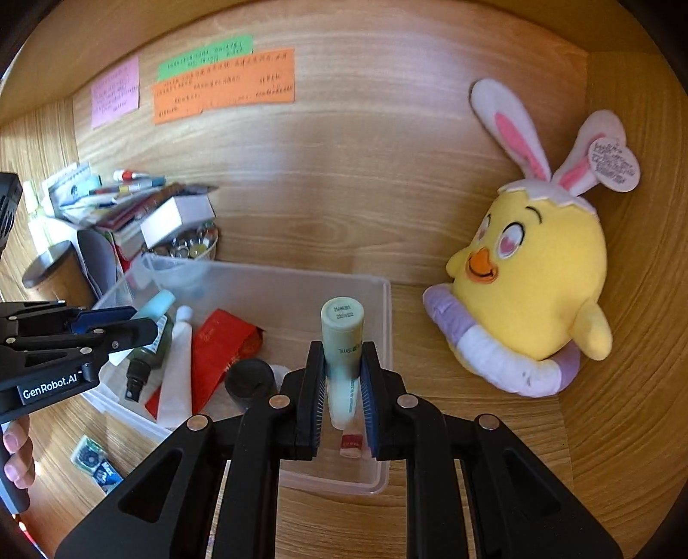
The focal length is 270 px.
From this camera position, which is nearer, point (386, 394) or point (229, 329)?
point (386, 394)

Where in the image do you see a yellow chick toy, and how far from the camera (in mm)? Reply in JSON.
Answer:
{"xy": [533, 288], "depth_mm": 144}

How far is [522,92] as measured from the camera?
0.537 feet

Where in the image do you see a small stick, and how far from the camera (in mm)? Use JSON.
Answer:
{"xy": [351, 445], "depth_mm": 164}

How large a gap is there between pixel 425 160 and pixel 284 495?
31.9cm

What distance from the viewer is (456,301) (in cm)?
19.3

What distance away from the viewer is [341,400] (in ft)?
0.397

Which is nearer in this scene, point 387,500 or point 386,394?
point 386,394

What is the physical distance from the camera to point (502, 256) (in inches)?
6.60

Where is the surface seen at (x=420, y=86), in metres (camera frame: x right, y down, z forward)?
(0.078, -0.192, 0.194)

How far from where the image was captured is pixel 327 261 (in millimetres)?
335

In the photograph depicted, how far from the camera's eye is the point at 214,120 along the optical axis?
0.245 metres

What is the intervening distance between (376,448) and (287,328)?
0.208 metres

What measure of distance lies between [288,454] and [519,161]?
282mm

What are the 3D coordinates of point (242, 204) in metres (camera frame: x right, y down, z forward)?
(-0.121, -0.102, 0.307)

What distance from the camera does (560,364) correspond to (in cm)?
13.8

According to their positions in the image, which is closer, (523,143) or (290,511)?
(290,511)

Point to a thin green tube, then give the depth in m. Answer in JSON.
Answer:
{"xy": [342, 357], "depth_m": 0.101}

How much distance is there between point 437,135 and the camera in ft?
0.728

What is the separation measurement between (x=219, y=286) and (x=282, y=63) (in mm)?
240
